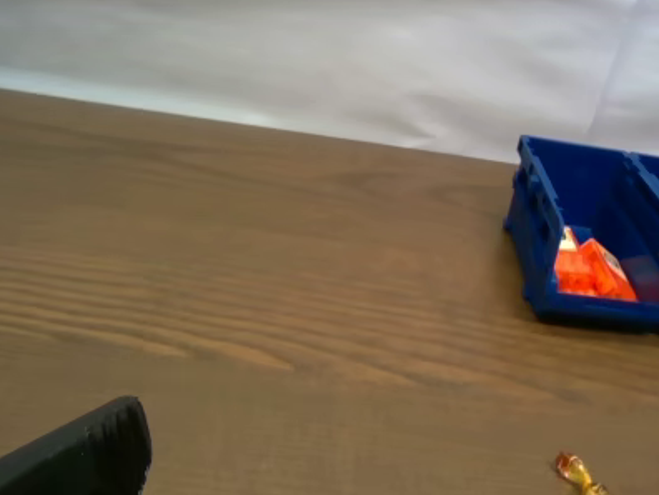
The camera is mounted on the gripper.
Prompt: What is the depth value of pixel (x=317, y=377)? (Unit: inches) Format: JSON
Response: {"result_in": 13}

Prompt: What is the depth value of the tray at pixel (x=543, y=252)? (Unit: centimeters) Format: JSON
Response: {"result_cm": 36}

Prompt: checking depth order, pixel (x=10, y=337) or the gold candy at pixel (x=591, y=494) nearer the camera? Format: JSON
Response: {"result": "gold candy at pixel (x=591, y=494)"}

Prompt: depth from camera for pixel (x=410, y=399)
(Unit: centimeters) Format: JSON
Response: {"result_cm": 31}

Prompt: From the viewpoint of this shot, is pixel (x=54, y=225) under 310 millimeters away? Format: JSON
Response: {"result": false}

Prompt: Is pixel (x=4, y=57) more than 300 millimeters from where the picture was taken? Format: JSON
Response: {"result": true}

